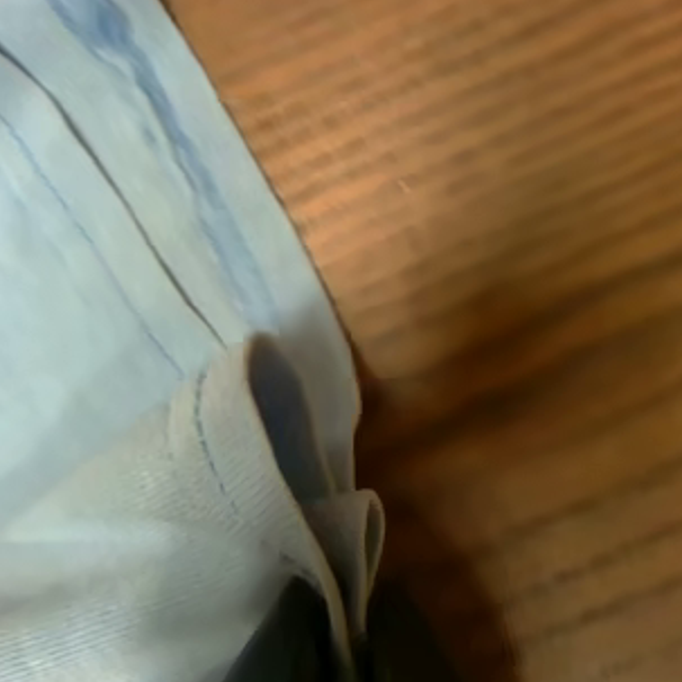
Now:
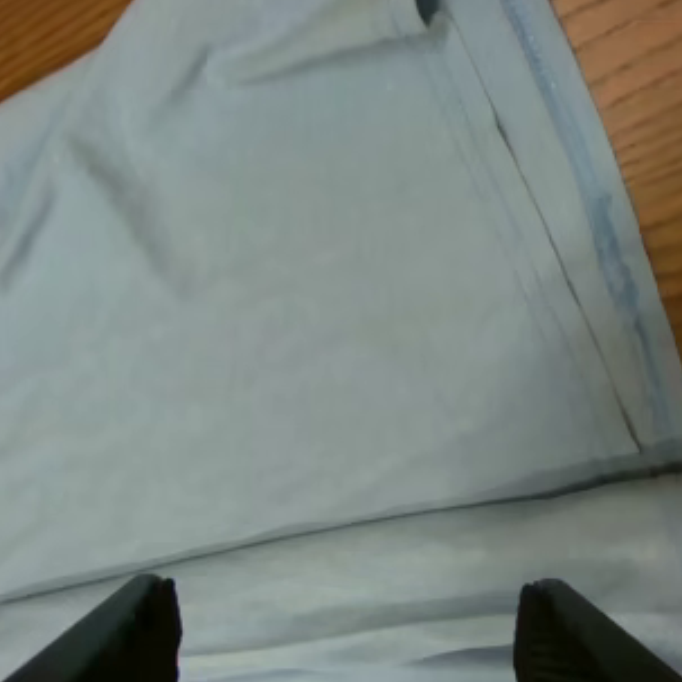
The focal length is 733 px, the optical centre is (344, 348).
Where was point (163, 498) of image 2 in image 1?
out of view
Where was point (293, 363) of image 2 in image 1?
out of view
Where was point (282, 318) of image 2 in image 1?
out of view
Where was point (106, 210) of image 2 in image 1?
out of view
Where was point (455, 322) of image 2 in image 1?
out of view
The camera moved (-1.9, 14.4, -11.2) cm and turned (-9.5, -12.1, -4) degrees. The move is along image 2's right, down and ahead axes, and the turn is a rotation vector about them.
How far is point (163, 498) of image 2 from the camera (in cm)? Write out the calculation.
Same point in image 1: out of view, so can't triangulate
Estimated depth ≈ 33.8 cm
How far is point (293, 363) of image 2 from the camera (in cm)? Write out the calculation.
Same point in image 1: out of view, so can't triangulate
Estimated depth ≈ 30.0 cm
